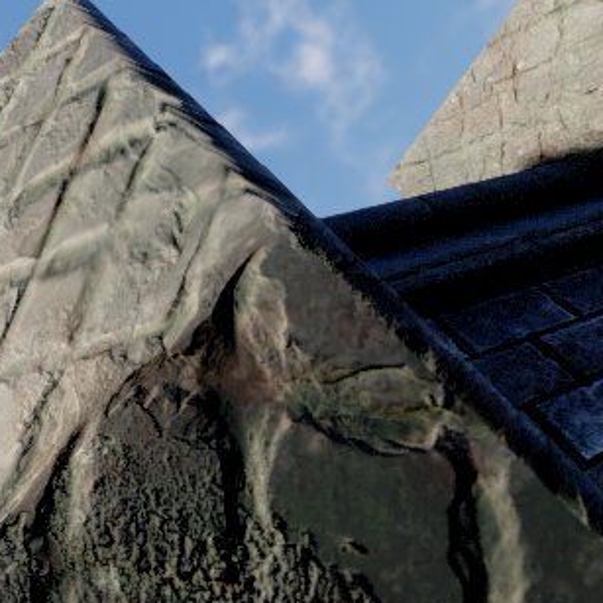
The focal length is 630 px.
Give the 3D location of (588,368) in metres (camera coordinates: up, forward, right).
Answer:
(-0.15, 1.56, 0.65)

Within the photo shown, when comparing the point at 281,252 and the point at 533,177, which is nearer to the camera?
the point at 281,252

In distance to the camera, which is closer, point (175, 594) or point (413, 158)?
point (175, 594)

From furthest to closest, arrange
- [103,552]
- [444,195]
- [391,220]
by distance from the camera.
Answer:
[444,195]
[391,220]
[103,552]

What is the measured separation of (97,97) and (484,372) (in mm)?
1039

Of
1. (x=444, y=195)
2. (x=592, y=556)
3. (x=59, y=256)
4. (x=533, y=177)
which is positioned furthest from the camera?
(x=533, y=177)

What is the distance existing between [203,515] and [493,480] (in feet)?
1.22

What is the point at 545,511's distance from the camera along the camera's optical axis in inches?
29.5

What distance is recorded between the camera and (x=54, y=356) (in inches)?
38.8

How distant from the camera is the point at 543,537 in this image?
75 cm

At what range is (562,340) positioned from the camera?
162 centimetres

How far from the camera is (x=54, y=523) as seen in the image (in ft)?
2.99

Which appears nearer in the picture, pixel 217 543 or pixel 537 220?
pixel 217 543

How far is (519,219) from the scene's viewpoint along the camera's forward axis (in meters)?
2.17

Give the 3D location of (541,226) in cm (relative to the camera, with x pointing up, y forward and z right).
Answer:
(22, 187, 67)

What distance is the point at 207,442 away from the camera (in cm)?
86

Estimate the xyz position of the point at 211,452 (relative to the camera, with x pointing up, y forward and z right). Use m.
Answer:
(-0.20, 0.86, -0.13)

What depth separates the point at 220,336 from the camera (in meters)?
0.87

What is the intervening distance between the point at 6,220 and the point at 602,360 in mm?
1387

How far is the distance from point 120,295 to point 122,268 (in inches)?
1.9

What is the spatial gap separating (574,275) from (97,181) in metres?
1.34

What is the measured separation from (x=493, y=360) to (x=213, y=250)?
0.88 meters

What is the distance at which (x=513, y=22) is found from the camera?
8.57 feet
